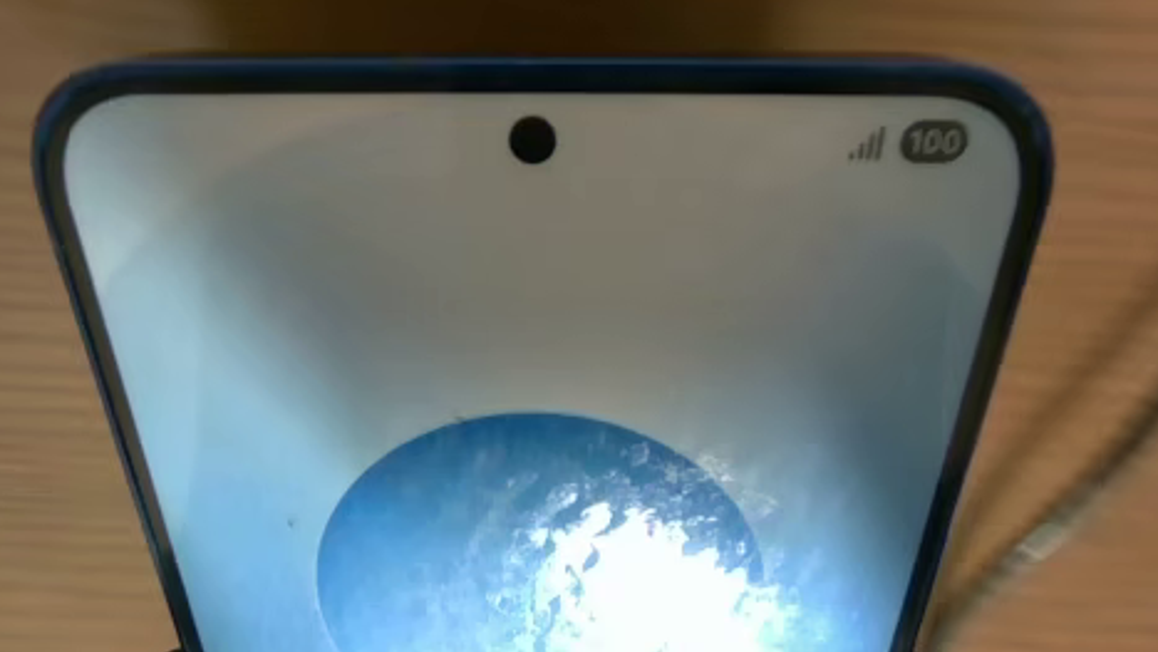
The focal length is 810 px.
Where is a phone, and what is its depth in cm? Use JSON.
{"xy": [541, 323], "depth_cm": 6.7}
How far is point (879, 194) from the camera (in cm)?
6.1
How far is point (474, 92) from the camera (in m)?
0.058
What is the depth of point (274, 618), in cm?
8.2
